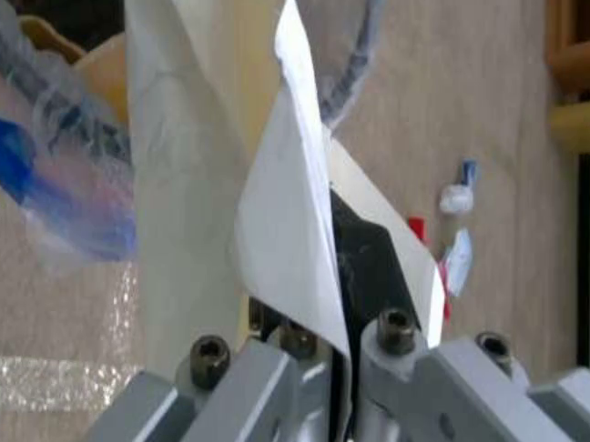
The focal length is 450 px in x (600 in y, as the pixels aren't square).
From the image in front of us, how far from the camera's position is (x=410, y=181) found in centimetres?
101.6

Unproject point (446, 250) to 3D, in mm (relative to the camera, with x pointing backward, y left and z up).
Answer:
(-1116, -375, -54)

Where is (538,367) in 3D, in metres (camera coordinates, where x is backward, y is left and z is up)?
(-1.568, -0.845, -0.383)

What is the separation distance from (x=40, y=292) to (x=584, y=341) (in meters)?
2.034

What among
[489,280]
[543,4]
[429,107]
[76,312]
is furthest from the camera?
[543,4]

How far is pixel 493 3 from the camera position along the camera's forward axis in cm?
136.0

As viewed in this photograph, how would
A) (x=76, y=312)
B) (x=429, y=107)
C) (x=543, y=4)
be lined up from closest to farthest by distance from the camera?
1. (x=76, y=312)
2. (x=429, y=107)
3. (x=543, y=4)

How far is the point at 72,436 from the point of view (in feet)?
1.624

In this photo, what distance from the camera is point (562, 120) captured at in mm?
1698

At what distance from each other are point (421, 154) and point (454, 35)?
0.312 m

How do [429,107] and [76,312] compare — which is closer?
[76,312]

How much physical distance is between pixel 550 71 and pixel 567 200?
0.403 meters

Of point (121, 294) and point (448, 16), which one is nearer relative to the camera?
point (121, 294)

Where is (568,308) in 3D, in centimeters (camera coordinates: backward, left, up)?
(-181.5, -109.8, -26.4)

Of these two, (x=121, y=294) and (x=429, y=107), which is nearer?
(x=121, y=294)

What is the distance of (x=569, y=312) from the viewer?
1.815 metres

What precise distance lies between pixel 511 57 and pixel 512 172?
10.95 inches

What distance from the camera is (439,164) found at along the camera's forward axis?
111.2 cm

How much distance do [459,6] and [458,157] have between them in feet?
1.018

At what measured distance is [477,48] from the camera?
1272 millimetres

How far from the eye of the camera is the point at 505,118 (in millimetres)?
1407

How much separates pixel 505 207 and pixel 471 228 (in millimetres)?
248

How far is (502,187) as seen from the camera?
1.374 m
